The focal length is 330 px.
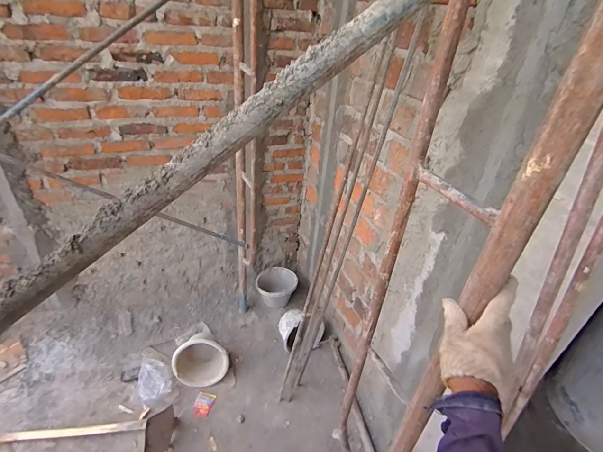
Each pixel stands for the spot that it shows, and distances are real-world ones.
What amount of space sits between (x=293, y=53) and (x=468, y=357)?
1564mm

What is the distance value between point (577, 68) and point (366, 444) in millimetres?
1606

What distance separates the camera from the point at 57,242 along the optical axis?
168.2 cm

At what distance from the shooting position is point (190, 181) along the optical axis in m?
0.223

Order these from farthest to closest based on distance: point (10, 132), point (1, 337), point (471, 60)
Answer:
1. point (1, 337)
2. point (10, 132)
3. point (471, 60)

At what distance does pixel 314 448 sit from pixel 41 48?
1980 millimetres

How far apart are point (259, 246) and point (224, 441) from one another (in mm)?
1080

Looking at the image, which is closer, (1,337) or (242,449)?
(242,449)

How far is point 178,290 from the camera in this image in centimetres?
210.6

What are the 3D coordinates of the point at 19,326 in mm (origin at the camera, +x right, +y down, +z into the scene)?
(-1496, 532, 1778)

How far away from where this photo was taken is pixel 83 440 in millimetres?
1447

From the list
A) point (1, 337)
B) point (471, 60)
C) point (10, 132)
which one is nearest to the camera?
point (471, 60)

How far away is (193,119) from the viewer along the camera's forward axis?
1615 millimetres

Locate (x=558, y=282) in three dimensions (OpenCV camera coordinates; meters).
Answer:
(0.389, 0.086, 0.508)

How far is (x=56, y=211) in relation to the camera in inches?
63.70

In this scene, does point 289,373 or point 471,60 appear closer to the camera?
point 471,60

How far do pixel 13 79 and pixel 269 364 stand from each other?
1.702 metres

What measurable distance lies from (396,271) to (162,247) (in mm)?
1332

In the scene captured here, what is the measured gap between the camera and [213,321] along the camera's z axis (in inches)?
78.41

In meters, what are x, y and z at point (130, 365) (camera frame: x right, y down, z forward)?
(-0.879, 0.714, 1.717)

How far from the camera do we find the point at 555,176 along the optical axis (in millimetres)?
350

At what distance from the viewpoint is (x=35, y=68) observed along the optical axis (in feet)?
4.353

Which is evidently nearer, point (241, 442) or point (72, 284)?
point (241, 442)
